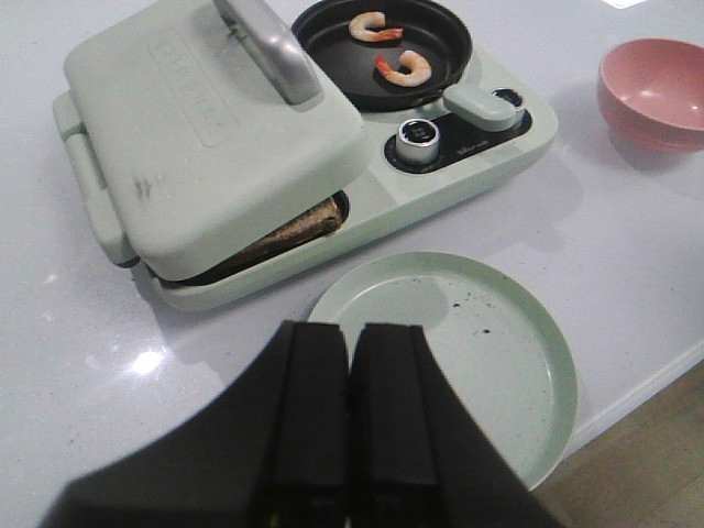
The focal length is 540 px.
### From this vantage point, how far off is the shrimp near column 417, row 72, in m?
About 0.488 m

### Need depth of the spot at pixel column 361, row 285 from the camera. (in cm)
About 41.0 cm

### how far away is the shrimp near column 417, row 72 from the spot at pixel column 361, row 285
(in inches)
About 8.2 in

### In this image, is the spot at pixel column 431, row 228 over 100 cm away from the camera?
No

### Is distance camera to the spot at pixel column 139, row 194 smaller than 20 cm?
No

